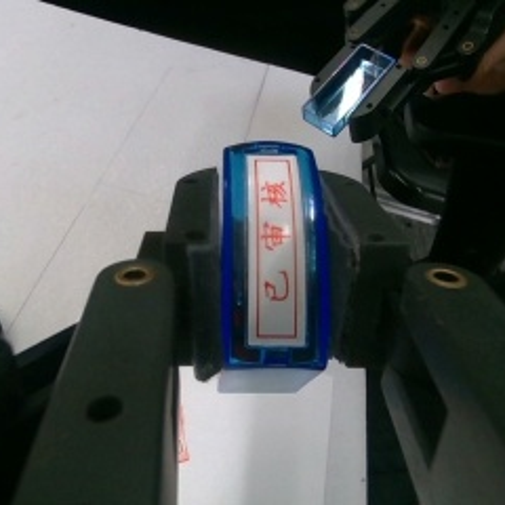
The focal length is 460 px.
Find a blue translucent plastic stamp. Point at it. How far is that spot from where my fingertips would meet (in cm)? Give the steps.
Where the fingertips would meet: pixel (253, 232), depth ~ 10.8 cm
Blue translucent plastic stamp: pixel (274, 270), depth ~ 9.4 cm
Forward = object depth - fingertip depth = 9.4 - 10.8 = -1.4 cm
Right of the fingertips ~ 0.4 cm
Down from the fingertips ~ 0.8 cm
Straight-line distance = sqrt(forward**2 + right**2 + down**2) = sqrt((-1.4)**2 + 0.4**2 + 0.8**2) = 1.7 cm
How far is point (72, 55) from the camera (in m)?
0.429
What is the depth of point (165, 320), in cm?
6.9
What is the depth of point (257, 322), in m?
0.093
